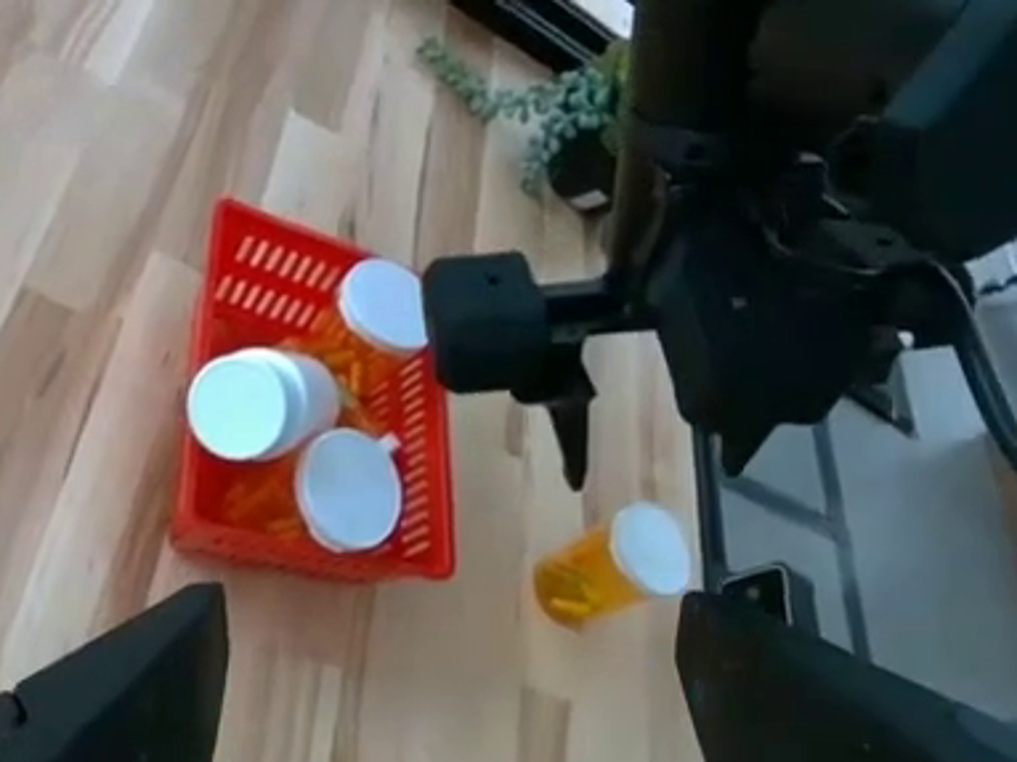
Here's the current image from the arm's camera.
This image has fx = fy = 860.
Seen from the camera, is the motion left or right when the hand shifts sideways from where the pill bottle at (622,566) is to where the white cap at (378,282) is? Left
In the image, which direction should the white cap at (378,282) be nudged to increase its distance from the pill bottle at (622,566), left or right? Left
